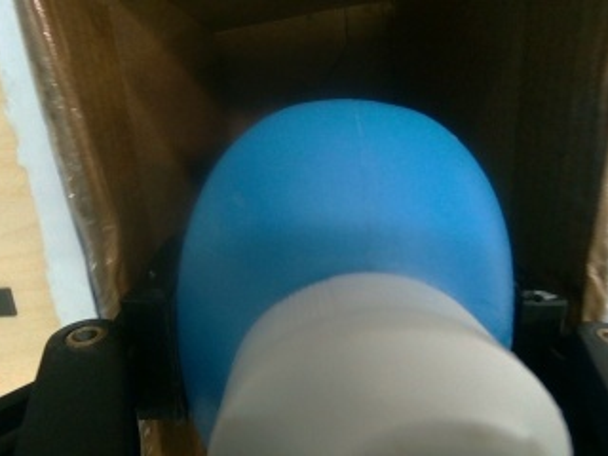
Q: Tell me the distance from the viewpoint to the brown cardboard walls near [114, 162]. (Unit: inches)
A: About 3.3 in
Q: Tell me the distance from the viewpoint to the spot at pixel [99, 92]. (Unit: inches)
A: About 3.1 in
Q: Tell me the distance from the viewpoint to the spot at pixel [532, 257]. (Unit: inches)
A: About 3.2 in
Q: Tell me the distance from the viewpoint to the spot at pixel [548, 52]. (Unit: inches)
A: About 3.4 in
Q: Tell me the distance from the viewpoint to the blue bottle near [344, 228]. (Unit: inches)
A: About 2.7 in
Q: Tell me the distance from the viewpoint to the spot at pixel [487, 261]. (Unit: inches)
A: About 3.0 in
